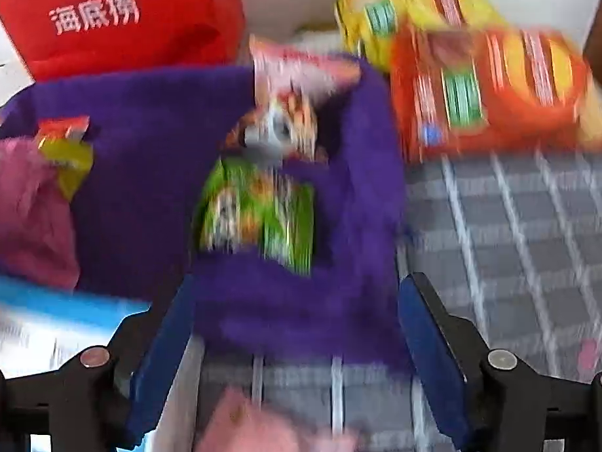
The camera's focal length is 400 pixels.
Say the depth of the purple cloth at x=159, y=127. No need to be exact. Answer: 32 centimetres
Figure out the length of the green packet. No need to be exact. Answer: 7 centimetres
How wide does the green packet measure? No need to be exact. Answer: 4 centimetres
Which is the far one, the green packet or the yellow chip bag at x=371, y=14? Answer: the yellow chip bag
How long would a straight line from the yellow chip bag at x=371, y=14 to the green packet at x=250, y=206 be? No need to be exact. Answer: 21 centimetres
